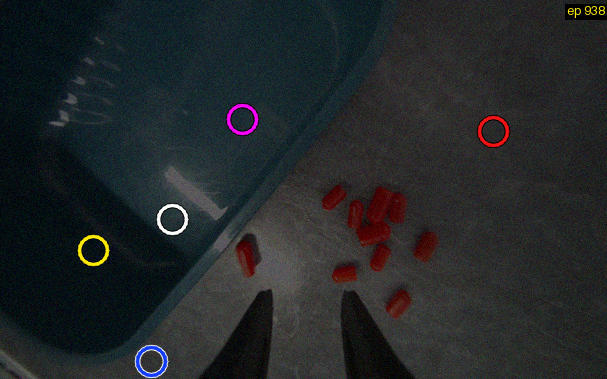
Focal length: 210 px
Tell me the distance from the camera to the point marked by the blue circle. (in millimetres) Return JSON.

{"value_mm": 186}

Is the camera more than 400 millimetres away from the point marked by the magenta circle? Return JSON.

{"value": false}

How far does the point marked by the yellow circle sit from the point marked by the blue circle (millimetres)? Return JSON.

{"value_mm": 107}

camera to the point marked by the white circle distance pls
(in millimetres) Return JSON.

{"value_mm": 161}

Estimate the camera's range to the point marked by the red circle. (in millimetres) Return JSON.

{"value_mm": 138}

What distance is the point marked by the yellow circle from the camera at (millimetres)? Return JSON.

{"value_mm": 152}

